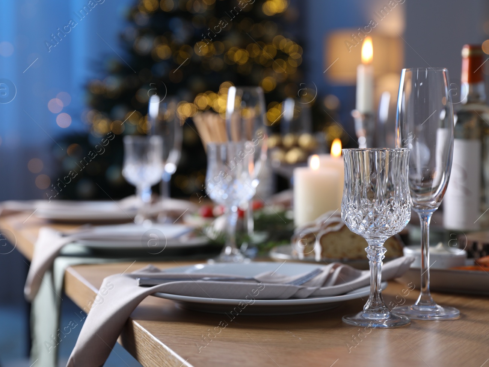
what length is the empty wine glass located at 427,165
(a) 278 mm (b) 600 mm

(a)

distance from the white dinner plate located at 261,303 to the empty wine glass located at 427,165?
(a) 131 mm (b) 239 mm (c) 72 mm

(b)

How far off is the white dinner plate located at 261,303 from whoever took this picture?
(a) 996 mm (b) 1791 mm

(a)

